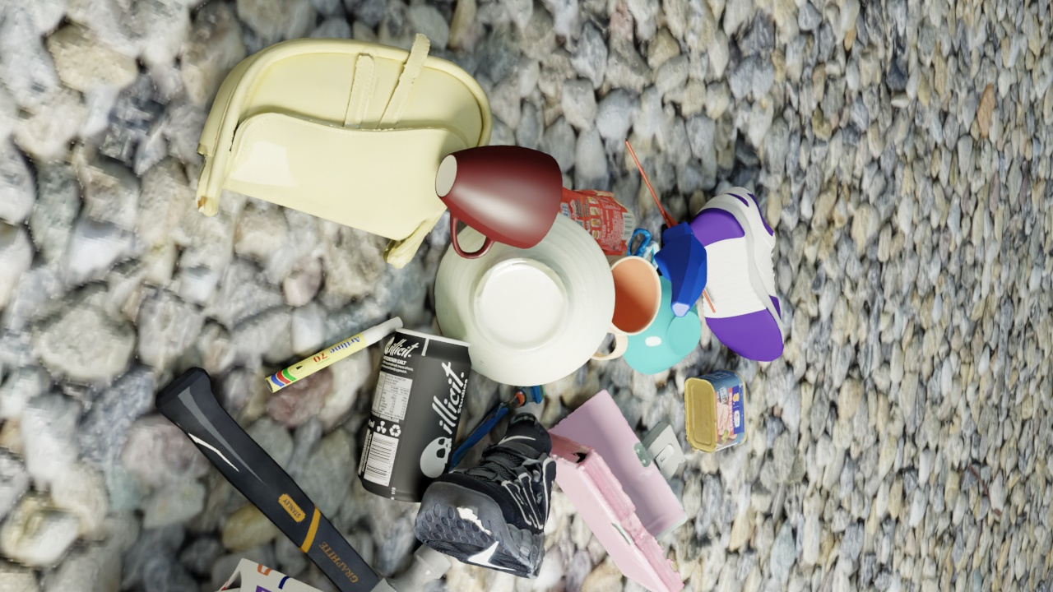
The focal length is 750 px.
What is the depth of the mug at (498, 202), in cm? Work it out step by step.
Endpoints: (435, 187), (562, 187)
Real size ≈ 11.0 cm
Apparent size = 562 - 435 = 127 px
Distance = focal length · real size / apparent size = 750 · 11.0 / 127 = 65.0 cm
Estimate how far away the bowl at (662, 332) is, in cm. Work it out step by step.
Endpoints: (669, 282), (626, 363)
Real size ≈ 10.9 cm
Apparent size = √((669 - 626)² + (363 - 282)²) = 92 px
Distance = focal length · real size / apparent size = 750 · 10.9 / 92 = 88.9 cm
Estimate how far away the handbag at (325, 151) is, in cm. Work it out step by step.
Endpoints: (198, 143), (487, 143)
Real size ≈ 24.4 cm
Apparent size = 487 - 198 = 289 px
Distance = focal length · real size / apparent size = 750 · 24.4 / 289 = 63.3 cm
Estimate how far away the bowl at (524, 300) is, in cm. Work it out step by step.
Endpoints: (434, 300), (615, 300)
Real size ≈ 17.0 cm
Apparent size = 615 - 434 = 181 px
Distance = focal length · real size / apparent size = 750 · 17.0 / 181 = 70.4 cm
